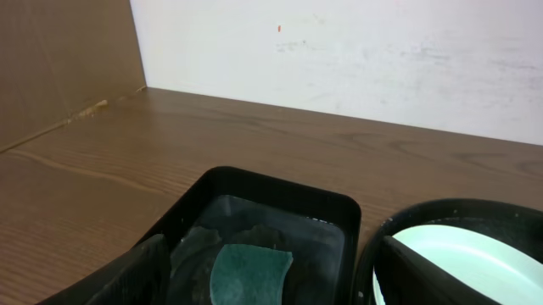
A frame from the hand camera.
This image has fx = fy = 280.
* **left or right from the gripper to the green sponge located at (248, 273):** left
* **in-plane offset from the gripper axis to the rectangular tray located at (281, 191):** 0.9 centimetres right / 11.7 centimetres down
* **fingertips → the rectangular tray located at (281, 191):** 24.0 centimetres
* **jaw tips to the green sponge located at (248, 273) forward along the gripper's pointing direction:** 9.3 centimetres
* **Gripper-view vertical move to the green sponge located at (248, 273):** down
